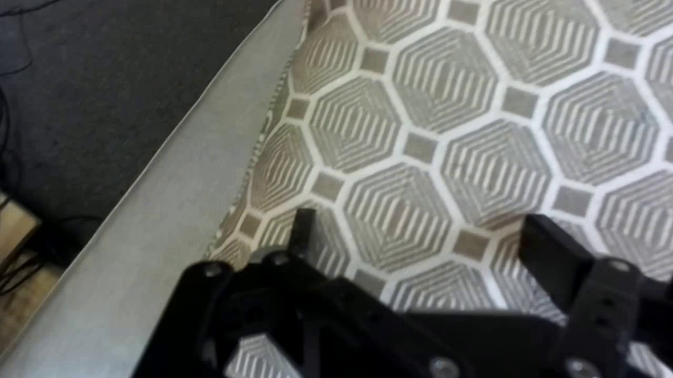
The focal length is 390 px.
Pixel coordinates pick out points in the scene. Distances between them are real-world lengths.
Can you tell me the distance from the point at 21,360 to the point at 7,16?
2.962ft

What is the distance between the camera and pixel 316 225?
168 millimetres

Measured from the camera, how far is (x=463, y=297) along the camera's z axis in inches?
6.07

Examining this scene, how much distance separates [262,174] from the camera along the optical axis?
189mm

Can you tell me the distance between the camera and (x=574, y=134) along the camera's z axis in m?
0.16

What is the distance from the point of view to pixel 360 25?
182mm

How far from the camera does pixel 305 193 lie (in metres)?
0.17

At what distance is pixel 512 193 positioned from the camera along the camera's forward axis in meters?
0.16

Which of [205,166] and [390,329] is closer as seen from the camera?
[390,329]

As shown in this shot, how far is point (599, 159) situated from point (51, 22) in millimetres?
1060

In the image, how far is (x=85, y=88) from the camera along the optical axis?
31.93 inches

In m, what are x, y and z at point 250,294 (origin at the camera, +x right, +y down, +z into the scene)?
(-0.026, 0.030, 0.112)

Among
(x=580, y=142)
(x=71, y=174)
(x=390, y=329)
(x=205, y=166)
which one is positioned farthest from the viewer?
(x=71, y=174)

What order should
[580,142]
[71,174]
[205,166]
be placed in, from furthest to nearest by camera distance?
[71,174] > [205,166] > [580,142]

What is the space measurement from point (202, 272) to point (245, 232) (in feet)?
0.25

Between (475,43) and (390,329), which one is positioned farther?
(475,43)

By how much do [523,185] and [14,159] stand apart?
3.171 ft

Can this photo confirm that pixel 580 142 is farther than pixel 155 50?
No

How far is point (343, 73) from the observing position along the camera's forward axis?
18.0cm

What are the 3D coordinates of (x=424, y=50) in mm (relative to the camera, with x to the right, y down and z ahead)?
(38, -62, 172)

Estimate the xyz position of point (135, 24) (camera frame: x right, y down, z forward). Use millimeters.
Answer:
(-443, -361, 839)

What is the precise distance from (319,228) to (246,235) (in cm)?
3.9

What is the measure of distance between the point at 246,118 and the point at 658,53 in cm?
25.5
